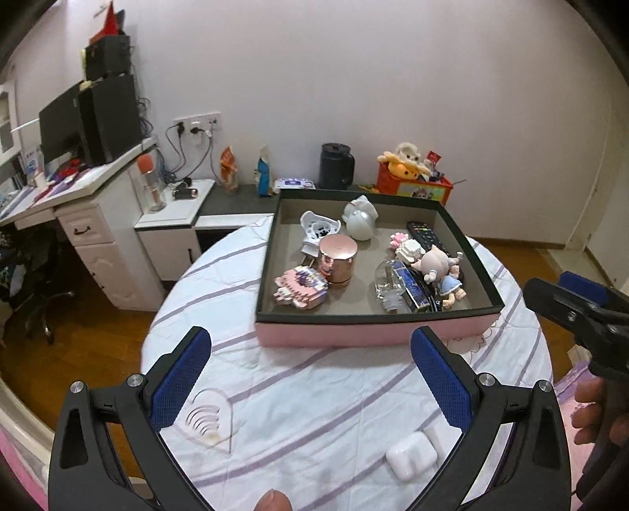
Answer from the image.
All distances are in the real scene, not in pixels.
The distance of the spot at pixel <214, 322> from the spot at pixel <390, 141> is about 45.8 in.
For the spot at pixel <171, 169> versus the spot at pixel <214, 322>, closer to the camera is the spot at pixel <214, 322>.
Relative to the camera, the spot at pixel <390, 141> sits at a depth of 41.8 in.
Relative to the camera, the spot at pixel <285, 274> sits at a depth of 11.0 in.
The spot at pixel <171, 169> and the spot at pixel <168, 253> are 18.3 in apart.
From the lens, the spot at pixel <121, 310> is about 40.8 in away.
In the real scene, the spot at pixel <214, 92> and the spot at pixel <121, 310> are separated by 48.3 in, point to point.
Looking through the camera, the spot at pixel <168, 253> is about 38.7 in away.
